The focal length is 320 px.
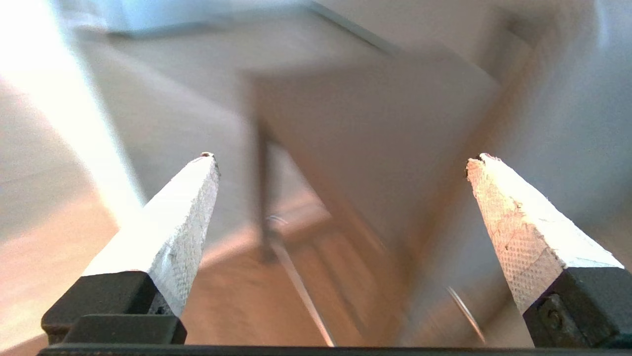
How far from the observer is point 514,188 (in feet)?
0.358

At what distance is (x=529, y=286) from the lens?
3.68 inches

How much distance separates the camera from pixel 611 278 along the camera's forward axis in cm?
7.6

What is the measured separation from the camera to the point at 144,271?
7.9 centimetres

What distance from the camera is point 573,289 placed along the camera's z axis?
3.03 inches

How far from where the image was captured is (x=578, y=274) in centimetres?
7.7
